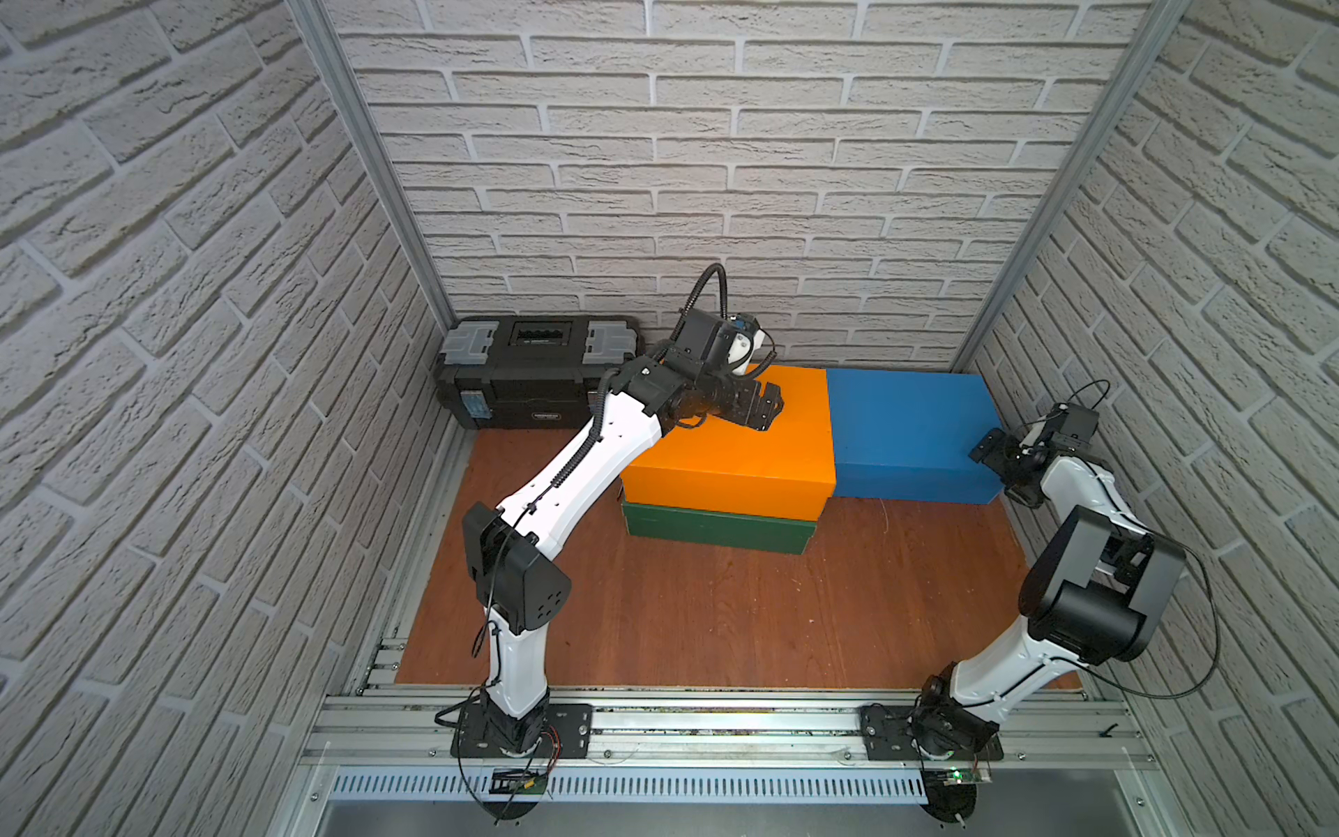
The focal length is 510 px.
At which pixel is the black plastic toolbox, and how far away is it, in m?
(490, 372), 0.990 m
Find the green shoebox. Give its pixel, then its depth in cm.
(651, 521), 89.6 cm
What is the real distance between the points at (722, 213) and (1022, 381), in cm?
69.0
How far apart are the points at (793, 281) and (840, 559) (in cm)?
57.8
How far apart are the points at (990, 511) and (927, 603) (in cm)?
26.0
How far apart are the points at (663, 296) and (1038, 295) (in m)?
0.746
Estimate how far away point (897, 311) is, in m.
1.136
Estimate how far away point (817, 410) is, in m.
0.843
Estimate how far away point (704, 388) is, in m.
0.625
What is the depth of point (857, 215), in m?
0.957
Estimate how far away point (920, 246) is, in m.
1.011
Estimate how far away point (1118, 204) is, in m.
0.794
